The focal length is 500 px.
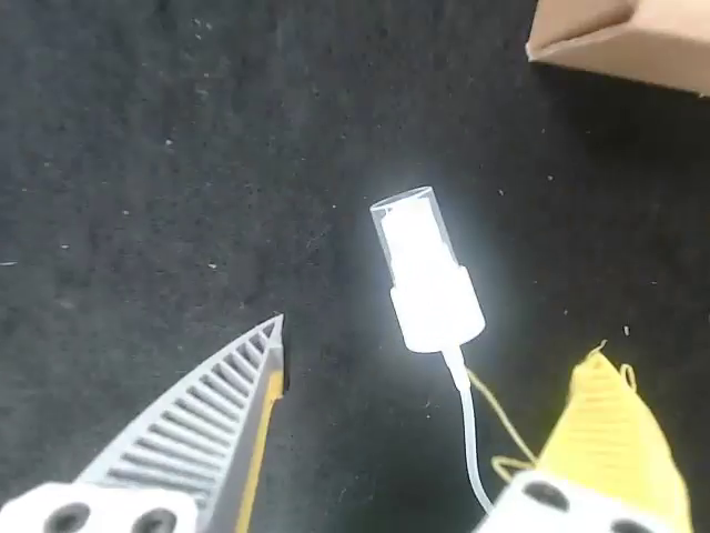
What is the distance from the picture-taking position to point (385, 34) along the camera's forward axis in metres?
0.142

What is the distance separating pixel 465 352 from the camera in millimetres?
162

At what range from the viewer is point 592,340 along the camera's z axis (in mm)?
162

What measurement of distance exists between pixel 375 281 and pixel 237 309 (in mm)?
44

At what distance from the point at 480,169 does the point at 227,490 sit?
0.110 m

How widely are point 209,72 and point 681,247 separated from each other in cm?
15.0

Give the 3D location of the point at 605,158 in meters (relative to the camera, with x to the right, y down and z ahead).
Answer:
(0.077, -0.030, 0.150)

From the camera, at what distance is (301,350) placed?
6.37 inches

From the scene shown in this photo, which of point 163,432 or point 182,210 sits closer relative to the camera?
point 163,432

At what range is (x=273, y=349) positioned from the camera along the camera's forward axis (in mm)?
121

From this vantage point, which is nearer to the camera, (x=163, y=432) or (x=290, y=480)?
(x=163, y=432)

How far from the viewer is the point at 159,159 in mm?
149

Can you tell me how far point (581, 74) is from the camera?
0.476 ft

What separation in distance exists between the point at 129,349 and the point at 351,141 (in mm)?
96

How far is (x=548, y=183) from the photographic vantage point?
0.151 m

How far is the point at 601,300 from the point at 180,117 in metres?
0.139

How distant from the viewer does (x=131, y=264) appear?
0.156 m

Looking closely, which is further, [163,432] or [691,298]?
[691,298]

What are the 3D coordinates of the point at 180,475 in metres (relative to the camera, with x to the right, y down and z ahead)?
(-0.027, 0.036, 0.085)

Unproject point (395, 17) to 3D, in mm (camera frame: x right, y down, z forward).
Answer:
(15, -68, 142)

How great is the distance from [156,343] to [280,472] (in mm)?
60
